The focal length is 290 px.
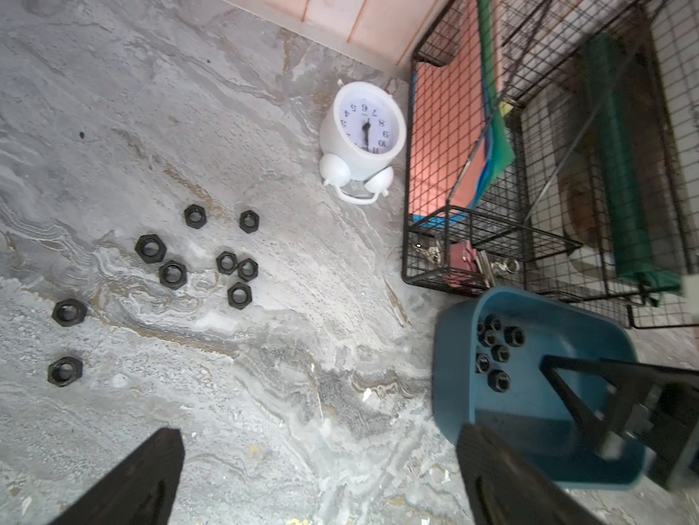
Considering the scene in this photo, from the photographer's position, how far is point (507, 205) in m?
0.420

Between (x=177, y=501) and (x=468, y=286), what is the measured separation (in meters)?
0.333

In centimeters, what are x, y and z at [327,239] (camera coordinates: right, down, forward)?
(-2.5, -2.2, 30.6)

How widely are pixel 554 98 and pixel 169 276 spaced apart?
1.714 feet

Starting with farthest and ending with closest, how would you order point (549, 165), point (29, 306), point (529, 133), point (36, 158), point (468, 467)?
point (529, 133), point (549, 165), point (36, 158), point (29, 306), point (468, 467)

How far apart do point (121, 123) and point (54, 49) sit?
0.265 feet

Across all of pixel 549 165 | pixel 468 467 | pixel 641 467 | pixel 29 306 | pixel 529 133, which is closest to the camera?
pixel 468 467

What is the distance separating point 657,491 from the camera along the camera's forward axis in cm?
43.1

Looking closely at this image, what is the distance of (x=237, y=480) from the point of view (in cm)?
22.8

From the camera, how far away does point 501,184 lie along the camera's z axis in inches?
16.74

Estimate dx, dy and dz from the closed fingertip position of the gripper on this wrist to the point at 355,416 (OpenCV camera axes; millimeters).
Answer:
(14, 86, 186)

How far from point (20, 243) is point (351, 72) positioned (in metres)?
0.363

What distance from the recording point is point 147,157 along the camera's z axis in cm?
24.9

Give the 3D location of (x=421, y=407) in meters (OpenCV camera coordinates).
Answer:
(0.072, 0.141, 0.311)

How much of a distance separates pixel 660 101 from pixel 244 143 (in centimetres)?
41.3

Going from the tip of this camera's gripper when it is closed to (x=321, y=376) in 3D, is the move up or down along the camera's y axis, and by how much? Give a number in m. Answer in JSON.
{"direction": "down", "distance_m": 0.049}

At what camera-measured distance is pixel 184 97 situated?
274 mm

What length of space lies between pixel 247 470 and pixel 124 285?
174 mm

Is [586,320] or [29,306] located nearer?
[29,306]

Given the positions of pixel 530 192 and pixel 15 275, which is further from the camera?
pixel 530 192

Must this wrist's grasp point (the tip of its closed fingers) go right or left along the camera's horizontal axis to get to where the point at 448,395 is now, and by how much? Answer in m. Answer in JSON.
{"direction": "right", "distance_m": 0.101}

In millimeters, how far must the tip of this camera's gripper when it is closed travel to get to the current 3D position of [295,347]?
182

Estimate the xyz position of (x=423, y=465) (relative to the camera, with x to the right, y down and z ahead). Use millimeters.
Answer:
(72, 189, 298)

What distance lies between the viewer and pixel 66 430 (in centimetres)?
18.9

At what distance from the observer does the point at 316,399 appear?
0.268 m

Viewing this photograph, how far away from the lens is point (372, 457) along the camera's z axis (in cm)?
27.8

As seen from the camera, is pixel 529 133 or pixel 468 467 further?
pixel 529 133
